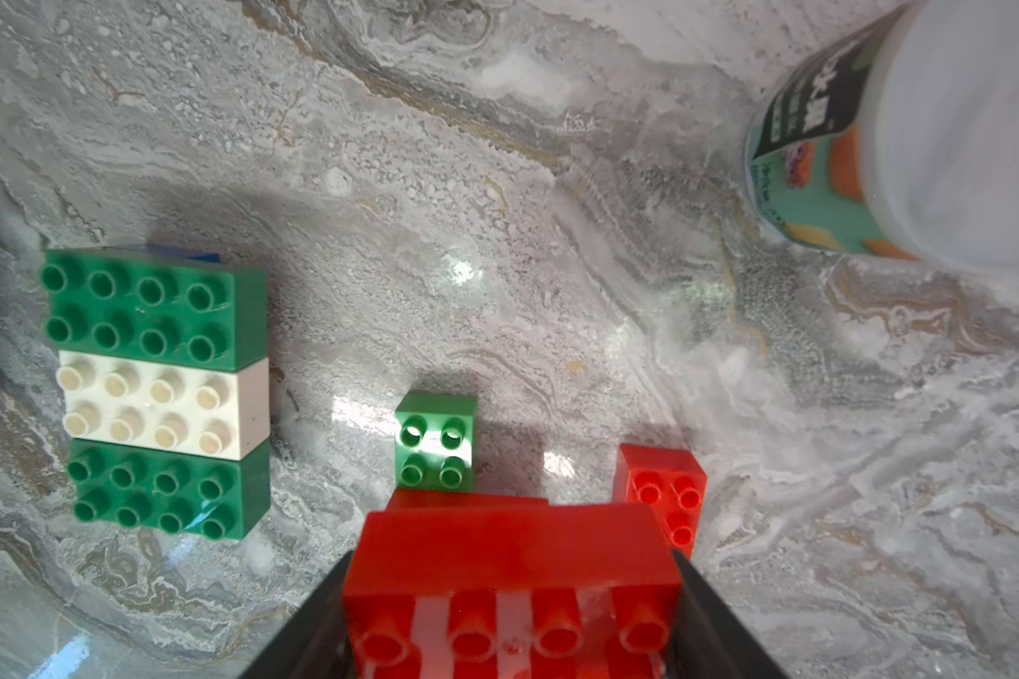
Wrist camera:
Planning a pinch grasp on the small green brick at [434, 444]: how wide is it (centimeters)? A rough figure will do. Digits only.
Answer: 3
